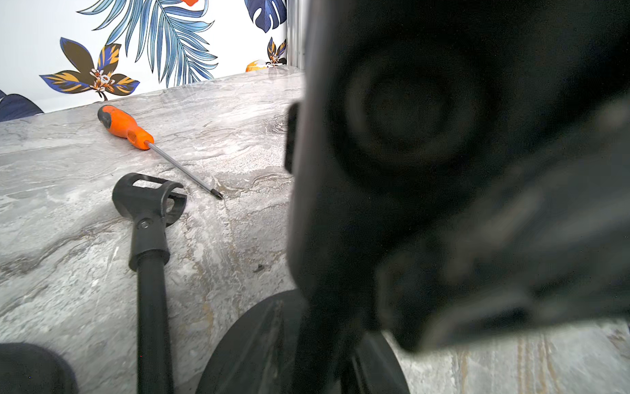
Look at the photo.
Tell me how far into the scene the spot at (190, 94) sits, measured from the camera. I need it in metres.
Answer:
about 0.452 m
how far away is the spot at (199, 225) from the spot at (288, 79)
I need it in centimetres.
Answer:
about 48.1 cm
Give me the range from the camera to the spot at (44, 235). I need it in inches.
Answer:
about 7.5 in
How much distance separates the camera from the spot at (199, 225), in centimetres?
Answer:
about 21.2 cm
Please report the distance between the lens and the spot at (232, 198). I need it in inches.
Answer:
about 9.5 in
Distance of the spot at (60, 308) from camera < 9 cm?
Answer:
no
